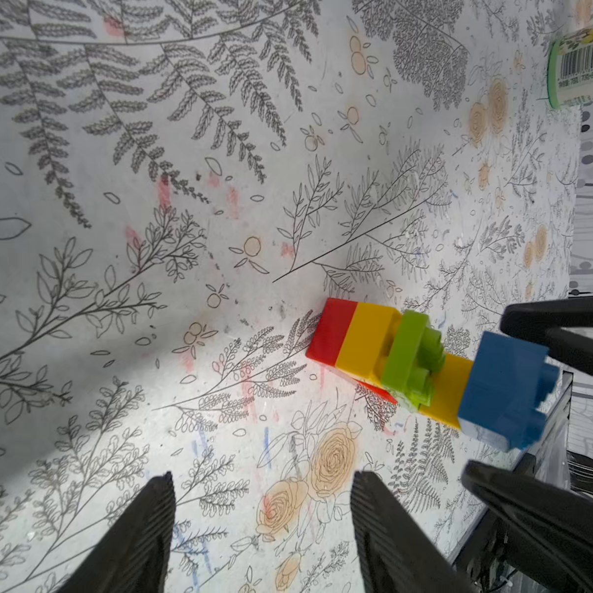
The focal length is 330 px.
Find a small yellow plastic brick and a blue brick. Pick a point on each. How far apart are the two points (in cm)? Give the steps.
Small yellow plastic brick: pixel (375, 322), depth ~ 14.7 cm
Blue brick: pixel (514, 379), depth ~ 11.3 cm
Gap across the image ~ 3.8 cm
Depth gap = 14.7 - 11.3 = 3.4 cm
Distance = sqrt(gap across the image**2 + depth gap**2) = sqrt(3.8**2 + 3.4**2) = 5.1 cm
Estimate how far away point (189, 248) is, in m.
0.125
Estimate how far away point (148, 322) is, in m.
0.119
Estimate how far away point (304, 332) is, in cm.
16.6
